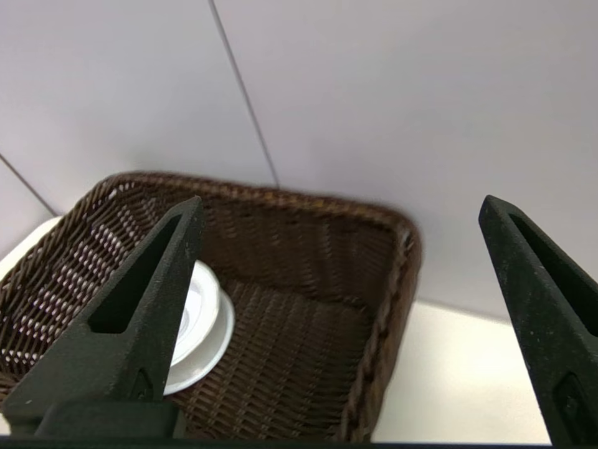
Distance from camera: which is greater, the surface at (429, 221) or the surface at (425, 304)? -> the surface at (425, 304)
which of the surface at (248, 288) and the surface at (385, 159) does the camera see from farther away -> the surface at (248, 288)
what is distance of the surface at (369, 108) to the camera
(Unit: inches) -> roughly 8.9 inches
